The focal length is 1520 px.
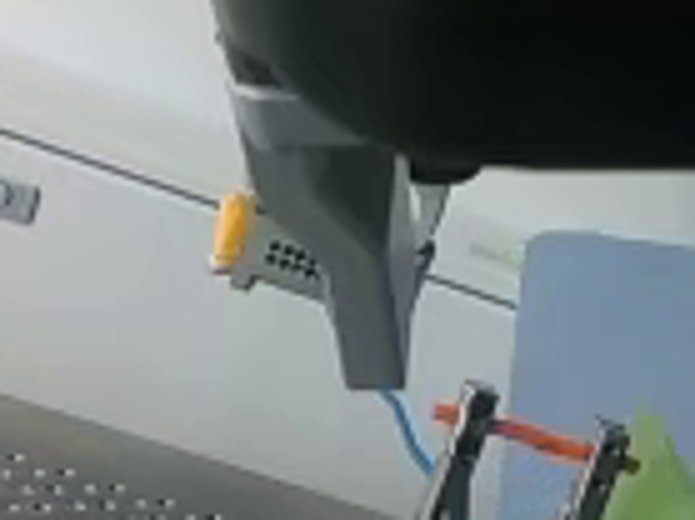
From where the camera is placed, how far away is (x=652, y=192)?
127.6 cm

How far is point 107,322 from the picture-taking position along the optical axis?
1136 mm

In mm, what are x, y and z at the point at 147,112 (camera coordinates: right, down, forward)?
(-166, -123, 1315)

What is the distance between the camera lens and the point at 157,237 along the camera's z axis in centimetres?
112.4

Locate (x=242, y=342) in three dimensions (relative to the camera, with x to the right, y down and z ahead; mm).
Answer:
(-76, 61, 1134)

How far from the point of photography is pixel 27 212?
1125mm

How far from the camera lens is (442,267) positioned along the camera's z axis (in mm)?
1180

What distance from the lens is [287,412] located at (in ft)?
3.746

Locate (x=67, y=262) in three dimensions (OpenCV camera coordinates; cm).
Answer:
(-19.8, 0.2, 112.9)

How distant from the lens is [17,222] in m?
1.126

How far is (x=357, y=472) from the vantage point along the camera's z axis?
1.148 metres

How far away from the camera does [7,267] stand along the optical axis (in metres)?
1.131

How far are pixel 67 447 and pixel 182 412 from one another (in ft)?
1.639
